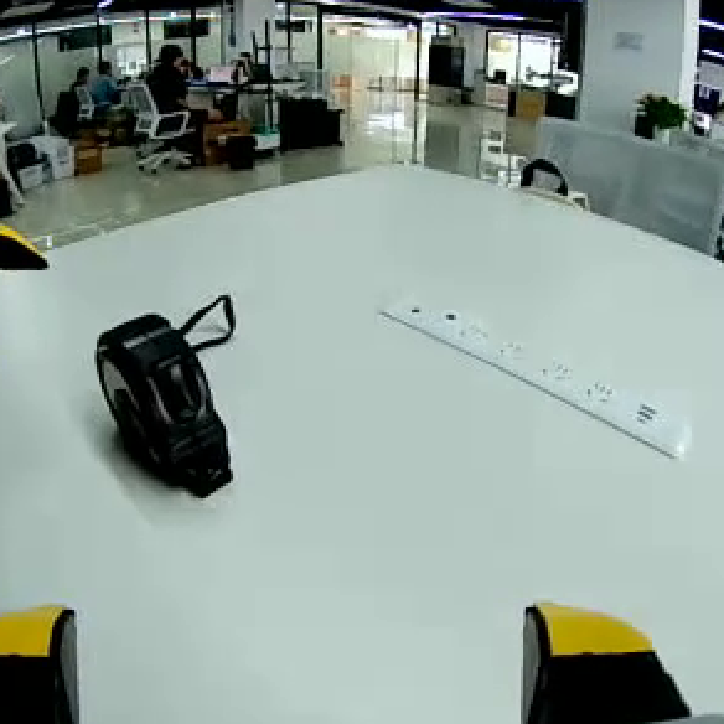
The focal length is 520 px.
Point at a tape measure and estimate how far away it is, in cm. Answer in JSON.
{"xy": [162, 405], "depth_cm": 27.9}
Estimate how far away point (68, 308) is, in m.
0.509
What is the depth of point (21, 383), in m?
0.397
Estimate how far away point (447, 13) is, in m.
4.983
